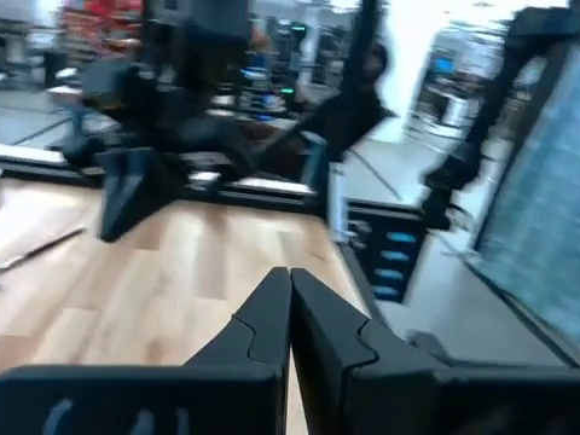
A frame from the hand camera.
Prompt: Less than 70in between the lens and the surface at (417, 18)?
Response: no

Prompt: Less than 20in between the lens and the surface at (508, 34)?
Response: no

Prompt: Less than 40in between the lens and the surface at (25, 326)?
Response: yes

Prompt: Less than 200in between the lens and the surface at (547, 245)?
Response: yes

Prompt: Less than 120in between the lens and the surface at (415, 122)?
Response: no

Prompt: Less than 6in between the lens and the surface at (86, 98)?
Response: no

